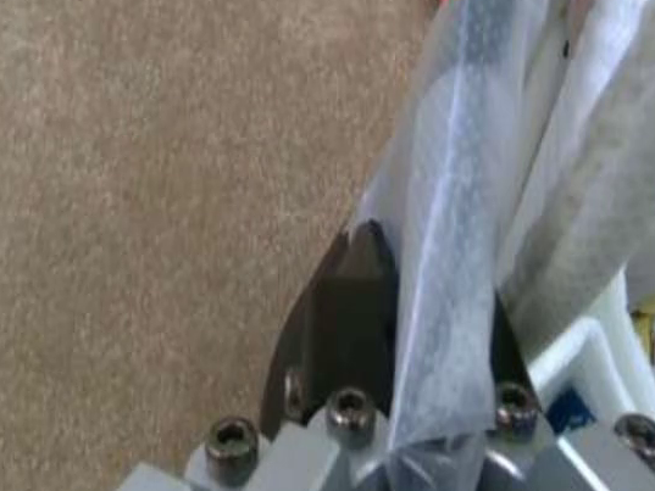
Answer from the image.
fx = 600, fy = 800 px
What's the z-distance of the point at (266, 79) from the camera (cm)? Roughly 42 cm from the viewpoint.
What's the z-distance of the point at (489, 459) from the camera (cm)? Roughly 10 cm from the viewpoint.
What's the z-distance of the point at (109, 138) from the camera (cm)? Roughly 38 cm from the viewpoint.
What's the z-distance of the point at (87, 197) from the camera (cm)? Roughly 36 cm from the viewpoint.
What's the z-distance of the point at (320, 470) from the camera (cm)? Roughly 8 cm from the viewpoint.
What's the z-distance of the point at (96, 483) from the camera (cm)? Roughly 31 cm from the viewpoint.
